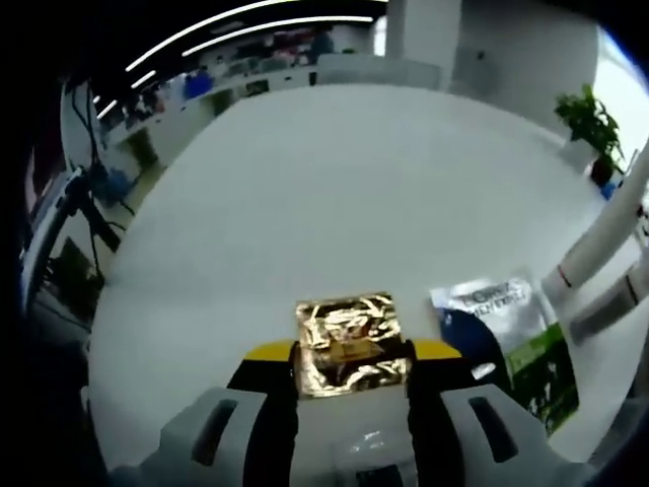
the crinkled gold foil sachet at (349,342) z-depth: 5 inches
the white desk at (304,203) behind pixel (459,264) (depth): 2 inches
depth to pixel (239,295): 6 inches
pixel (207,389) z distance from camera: 4 inches
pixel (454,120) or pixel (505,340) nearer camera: pixel (505,340)
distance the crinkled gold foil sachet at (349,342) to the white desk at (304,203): 5 inches
